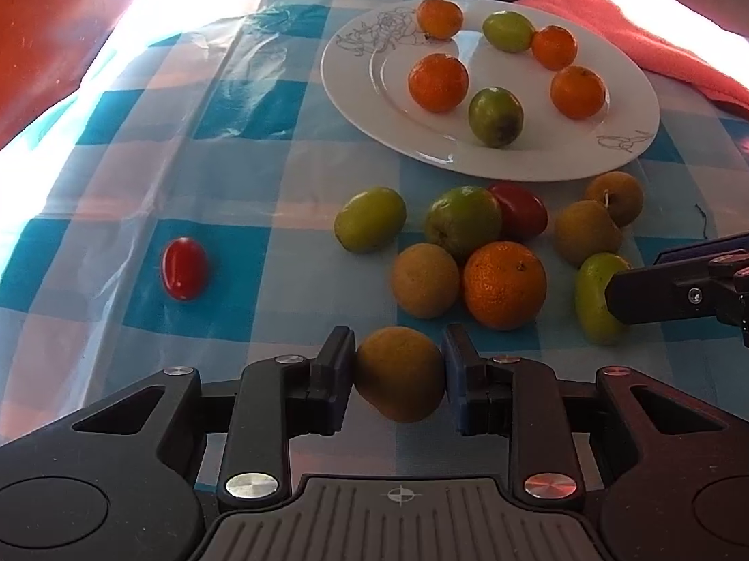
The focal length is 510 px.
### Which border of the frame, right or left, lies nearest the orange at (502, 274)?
Right.

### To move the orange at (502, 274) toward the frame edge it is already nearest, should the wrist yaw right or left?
Left.

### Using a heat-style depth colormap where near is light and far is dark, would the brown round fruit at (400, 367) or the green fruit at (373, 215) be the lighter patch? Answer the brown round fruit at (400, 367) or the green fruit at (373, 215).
The brown round fruit.

